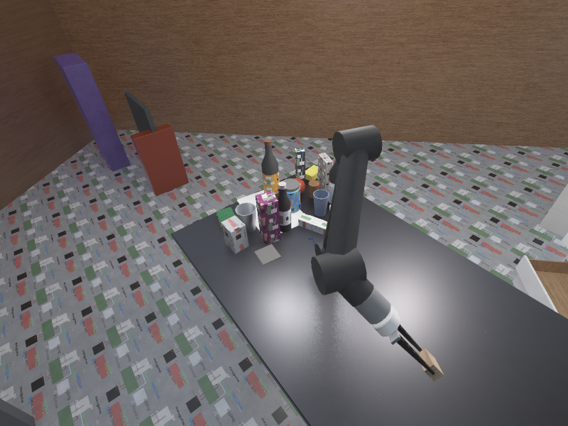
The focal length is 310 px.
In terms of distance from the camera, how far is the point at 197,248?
1254 mm

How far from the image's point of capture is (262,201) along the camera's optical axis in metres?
1.136

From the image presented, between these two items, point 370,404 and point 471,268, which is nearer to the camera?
point 370,404

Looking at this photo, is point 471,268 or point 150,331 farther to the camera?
point 150,331

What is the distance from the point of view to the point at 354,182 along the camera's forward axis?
0.637 m

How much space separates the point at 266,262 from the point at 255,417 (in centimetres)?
94.0

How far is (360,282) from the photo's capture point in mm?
583

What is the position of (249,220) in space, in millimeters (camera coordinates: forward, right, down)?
(1250, -140, 30)

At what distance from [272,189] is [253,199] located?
0.396 feet

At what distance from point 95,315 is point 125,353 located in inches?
15.67

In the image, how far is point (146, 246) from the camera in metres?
2.517

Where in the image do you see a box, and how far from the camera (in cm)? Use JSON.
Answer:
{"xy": [324, 170], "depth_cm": 141.9}

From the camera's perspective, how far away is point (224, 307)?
104.4 cm

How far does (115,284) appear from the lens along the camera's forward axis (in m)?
2.236

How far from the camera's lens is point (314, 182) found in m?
1.448

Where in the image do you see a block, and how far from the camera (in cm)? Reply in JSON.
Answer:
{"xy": [431, 364], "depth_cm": 58.4}

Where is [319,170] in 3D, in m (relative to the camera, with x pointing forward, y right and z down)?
(1.470, 0.172, -0.203)

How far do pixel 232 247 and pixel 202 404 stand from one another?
0.991m

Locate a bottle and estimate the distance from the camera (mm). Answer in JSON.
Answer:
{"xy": [270, 170], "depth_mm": 1347}

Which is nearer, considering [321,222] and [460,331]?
[460,331]
